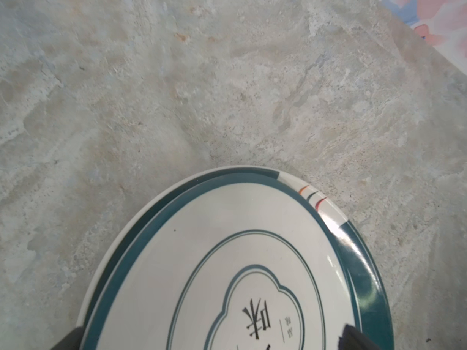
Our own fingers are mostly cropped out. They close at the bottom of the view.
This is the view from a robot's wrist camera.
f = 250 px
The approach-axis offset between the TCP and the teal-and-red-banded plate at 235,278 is 5 cm.
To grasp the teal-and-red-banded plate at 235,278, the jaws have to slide right.
